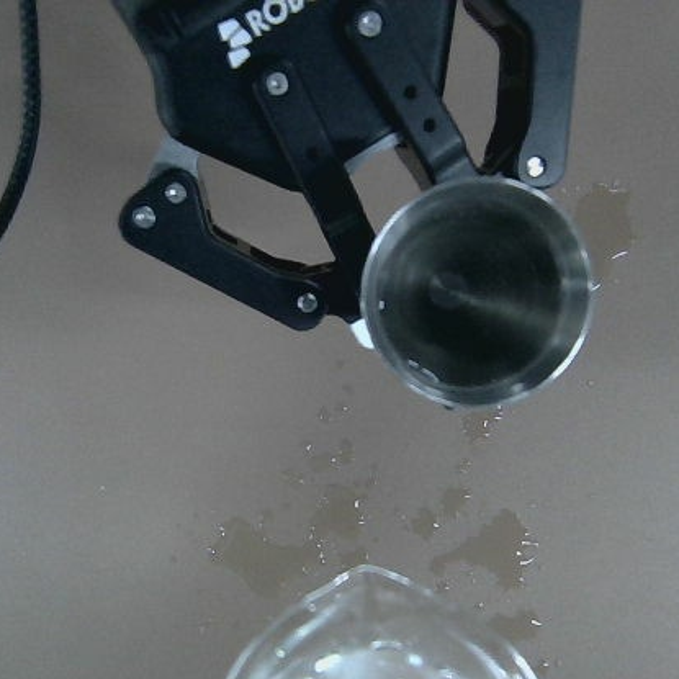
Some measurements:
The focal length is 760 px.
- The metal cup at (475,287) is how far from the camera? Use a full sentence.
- Along the camera's viewing axis, the metal cup at (475,287) is 18.4 cm out.
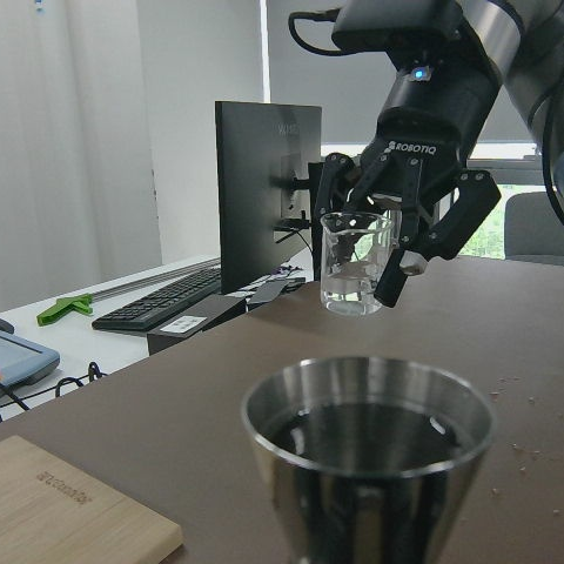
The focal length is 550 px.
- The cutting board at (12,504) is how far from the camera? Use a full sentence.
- Along the camera's viewing axis, the cutting board at (12,504) is 44.5 cm out.
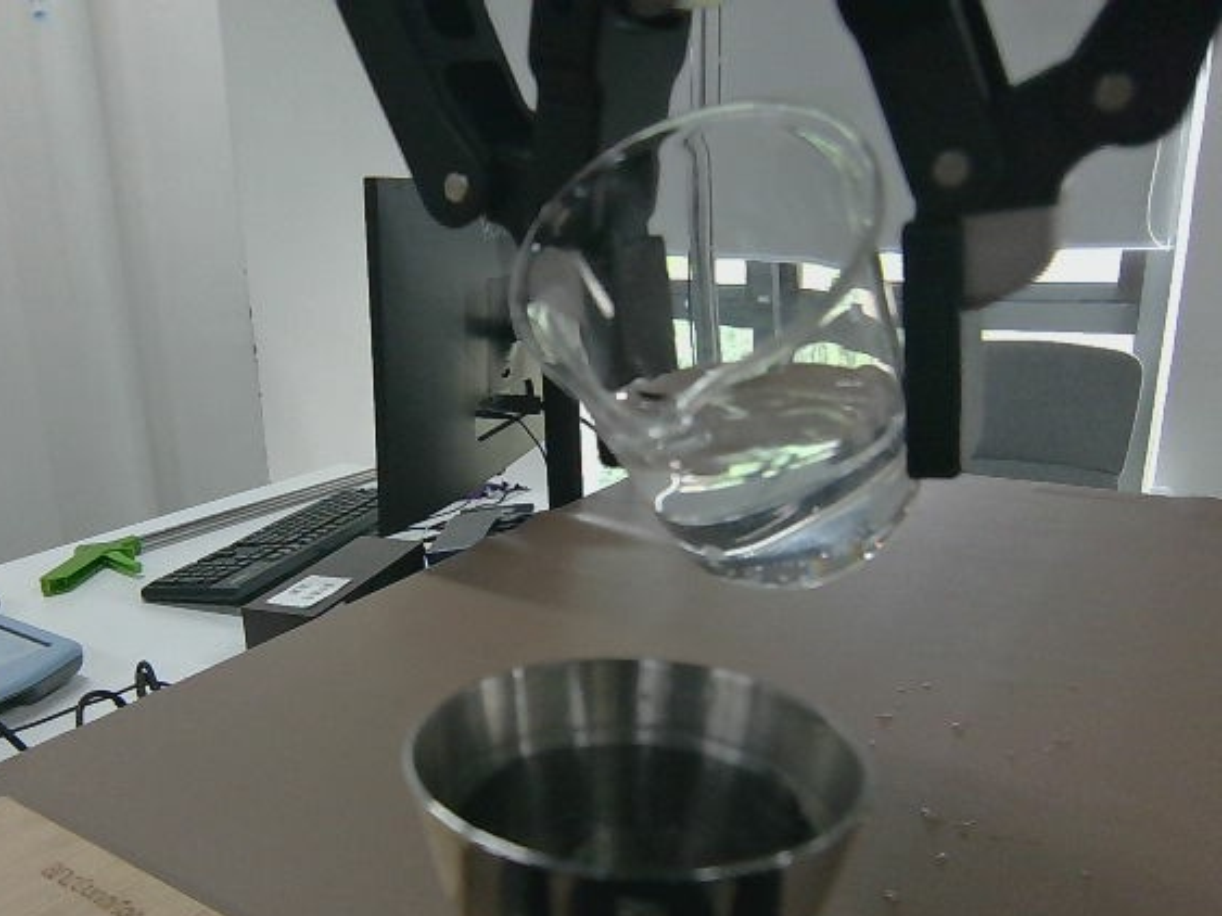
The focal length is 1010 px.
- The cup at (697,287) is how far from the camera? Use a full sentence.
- Along the camera's viewing axis, the cup at (697,287) is 14.7 cm out.
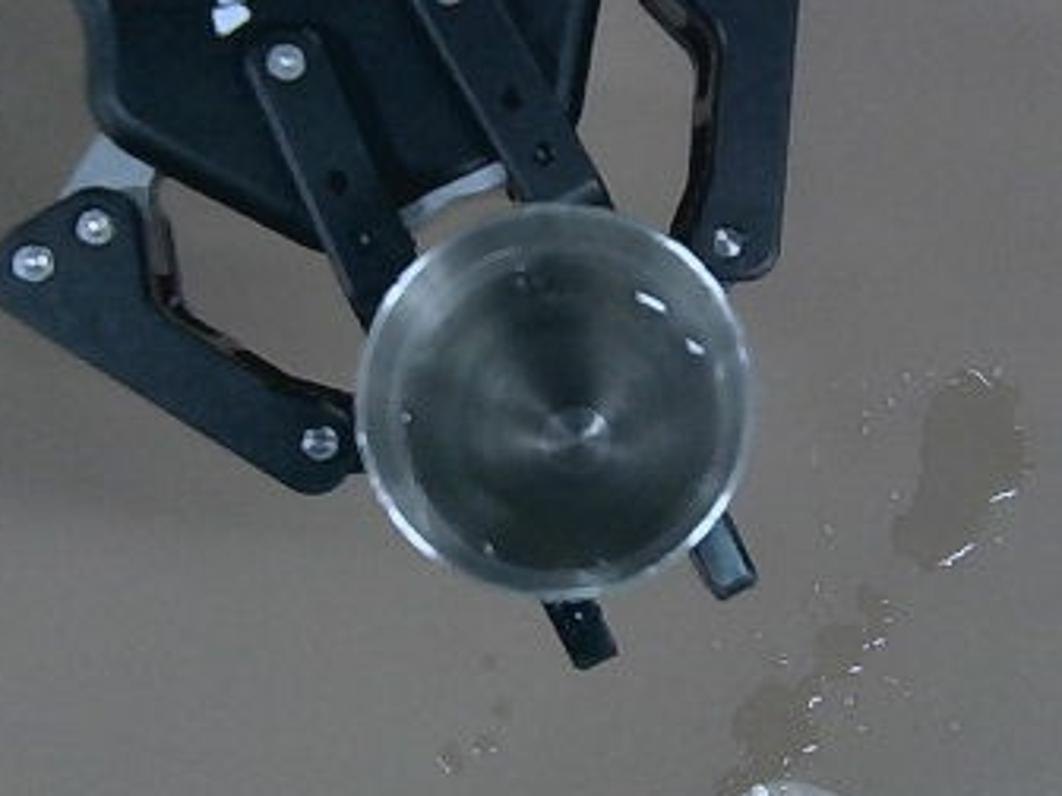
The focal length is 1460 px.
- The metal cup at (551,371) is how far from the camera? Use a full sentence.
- Along the camera's viewing axis, the metal cup at (551,371) is 18.3 cm out.
